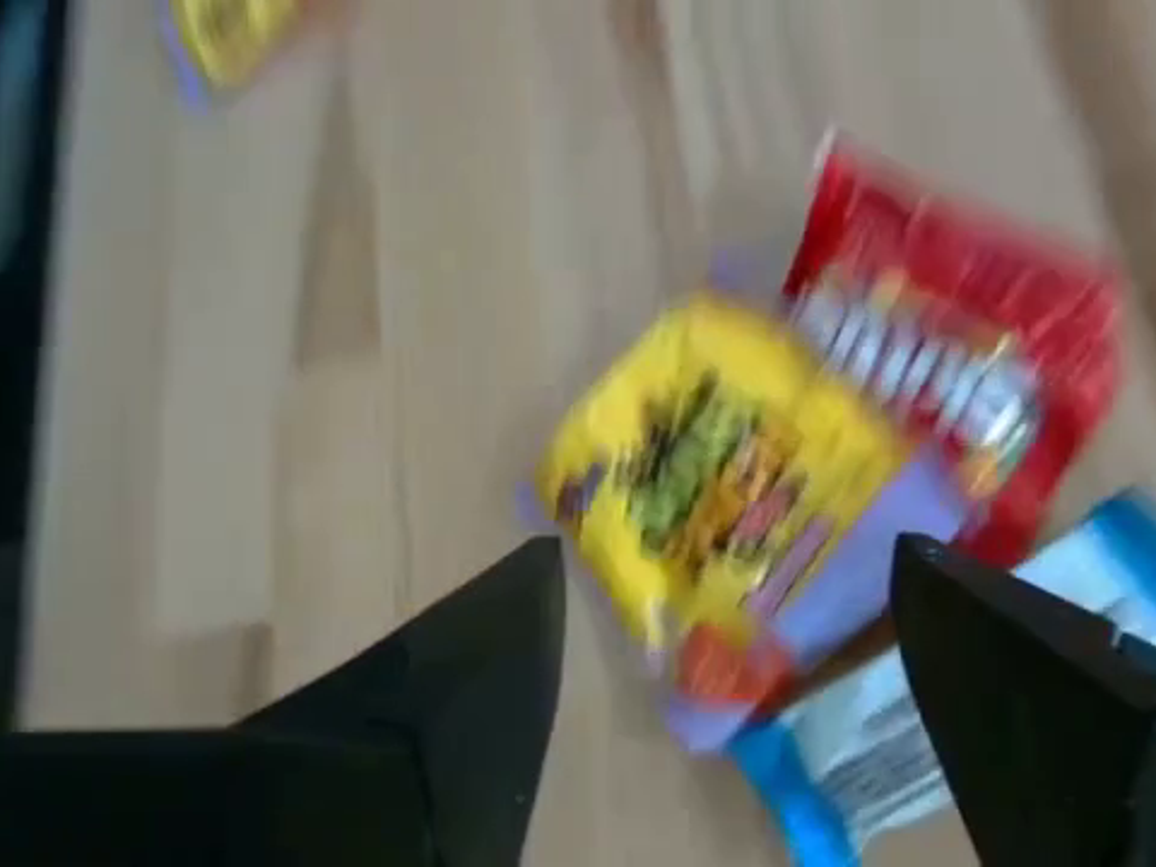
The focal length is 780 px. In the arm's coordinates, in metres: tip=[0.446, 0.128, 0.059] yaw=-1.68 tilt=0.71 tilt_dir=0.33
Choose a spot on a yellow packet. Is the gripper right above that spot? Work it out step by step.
Yellow packet: at (709, 482)
Going straight down, the gripper lands at: (808, 592)
Offset right in the image: about -0.020 m
Offset up in the image: about 0.023 m
Image right, in the arm's axes = (cos(yaw), sin(yaw)) = (cos(-1.68), sin(-1.68)) = (-0.109, -0.994)
Image up, in the arm's axes = (-sin(yaw), cos(yaw)) = (0.994, -0.109)
Move = offset right * image right + offset up * image up = -0.020 * (-0.109, -0.994) + 0.023 * (0.994, -0.109) = (0.025, 0.017) m
New position = tip + move = (0.446, 0.128) + (0.025, 0.017) = (0.471, 0.145) m
Length of the move = sqrt(0.025^2 + 0.017^2) = 0.030 m
Lined up (within 0.02 m)? 0.030 >= 0.02, so no
